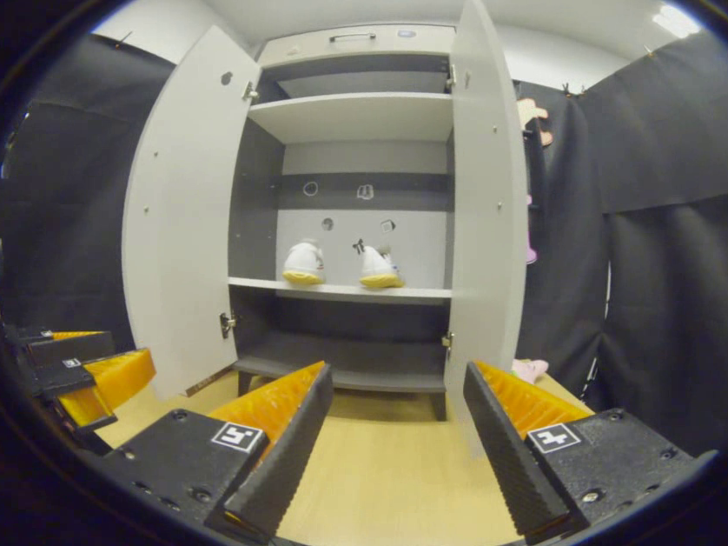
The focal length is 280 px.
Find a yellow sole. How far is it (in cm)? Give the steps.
Position in the image: (383, 279)
Opposite edges: (360, 280), (402, 280)
Span in pixels = 402 - 360 = 42 px
Real span ~ 7.7 cm
Distance = focal length * real span / span in pixels = 280 * 7.7 / 42 = 51.3 cm
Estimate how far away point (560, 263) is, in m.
0.957
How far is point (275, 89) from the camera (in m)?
0.586
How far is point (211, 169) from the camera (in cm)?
42.7
